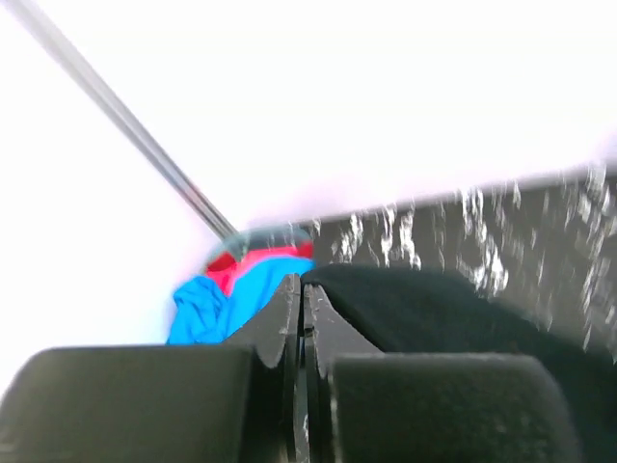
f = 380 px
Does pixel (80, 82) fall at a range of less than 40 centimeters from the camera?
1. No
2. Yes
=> 1
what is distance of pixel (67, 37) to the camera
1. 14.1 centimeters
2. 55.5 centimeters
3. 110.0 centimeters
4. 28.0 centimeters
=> 2
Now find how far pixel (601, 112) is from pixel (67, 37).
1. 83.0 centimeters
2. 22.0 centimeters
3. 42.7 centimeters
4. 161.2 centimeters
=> 1
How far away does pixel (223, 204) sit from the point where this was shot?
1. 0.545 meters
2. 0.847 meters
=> 2
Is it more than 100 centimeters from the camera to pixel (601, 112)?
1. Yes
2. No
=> 2
